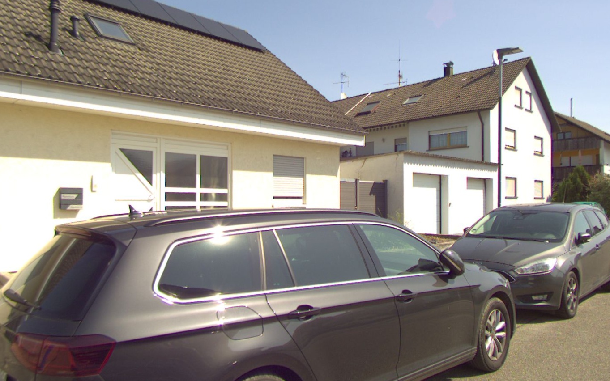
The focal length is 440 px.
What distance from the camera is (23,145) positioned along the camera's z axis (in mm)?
7071

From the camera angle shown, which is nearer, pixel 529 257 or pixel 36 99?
pixel 529 257

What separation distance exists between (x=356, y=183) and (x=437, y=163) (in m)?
3.68

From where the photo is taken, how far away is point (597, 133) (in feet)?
149

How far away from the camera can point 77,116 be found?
7.70 m

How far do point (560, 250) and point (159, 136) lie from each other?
714 cm

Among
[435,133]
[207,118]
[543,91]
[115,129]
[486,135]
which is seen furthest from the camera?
[543,91]

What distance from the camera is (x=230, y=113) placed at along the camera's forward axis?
939 centimetres

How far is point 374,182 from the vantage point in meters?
14.3

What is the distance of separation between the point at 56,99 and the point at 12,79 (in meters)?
0.67

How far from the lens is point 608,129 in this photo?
178ft

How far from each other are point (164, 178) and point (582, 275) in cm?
728

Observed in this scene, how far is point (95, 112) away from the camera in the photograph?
7866mm

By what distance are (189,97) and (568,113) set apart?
172ft

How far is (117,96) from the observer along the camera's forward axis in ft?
25.1

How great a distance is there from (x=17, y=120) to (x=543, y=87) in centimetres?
3163

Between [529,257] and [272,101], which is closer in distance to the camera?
[529,257]

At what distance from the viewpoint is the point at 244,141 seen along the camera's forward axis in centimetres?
1039

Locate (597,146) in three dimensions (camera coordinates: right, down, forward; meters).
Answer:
(28.35, -4.18, 45.51)

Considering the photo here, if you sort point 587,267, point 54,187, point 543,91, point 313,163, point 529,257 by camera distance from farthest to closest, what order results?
point 543,91 → point 313,163 → point 54,187 → point 587,267 → point 529,257

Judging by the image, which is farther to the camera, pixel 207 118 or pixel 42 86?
pixel 207 118

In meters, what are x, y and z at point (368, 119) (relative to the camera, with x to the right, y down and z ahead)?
(4.40, -4.82, 31.81)

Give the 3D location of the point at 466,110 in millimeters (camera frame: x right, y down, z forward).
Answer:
(9056, -4351, 25848)
